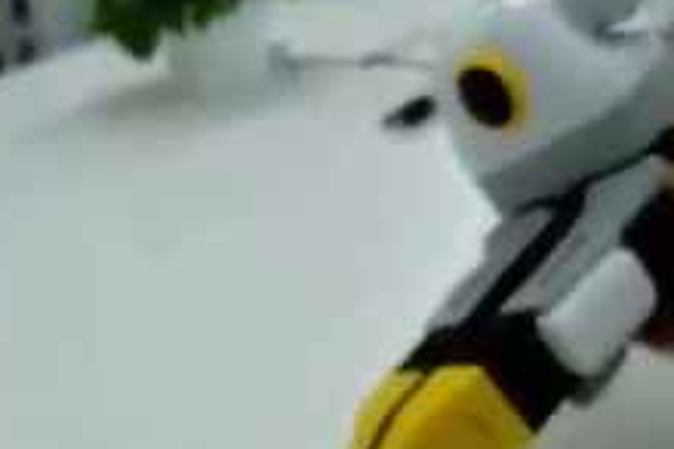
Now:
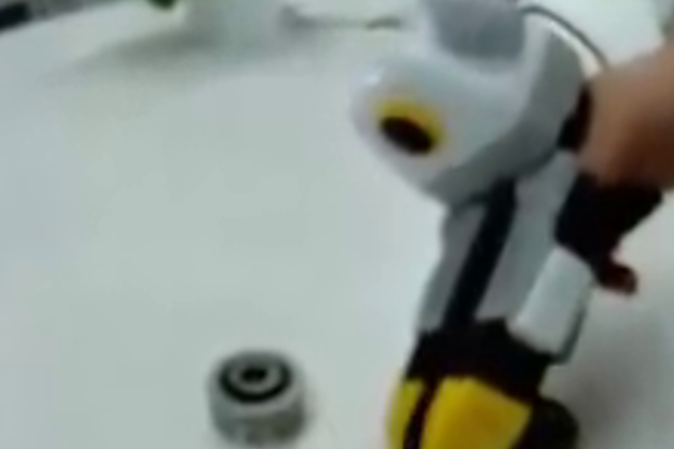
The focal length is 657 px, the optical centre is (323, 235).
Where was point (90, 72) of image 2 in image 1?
[66, 134]
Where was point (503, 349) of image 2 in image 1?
moved
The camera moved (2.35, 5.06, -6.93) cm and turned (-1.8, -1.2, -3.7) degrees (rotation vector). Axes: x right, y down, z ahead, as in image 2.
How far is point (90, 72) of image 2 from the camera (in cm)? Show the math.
Match in image 1: (66, 134)
Lens distortion: too large to triangulate
Depth by eye ≈ 79.8 cm
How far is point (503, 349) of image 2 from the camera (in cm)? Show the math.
Match in image 1: it moved, so can't triangulate
Depth by eye ≈ 20.5 cm
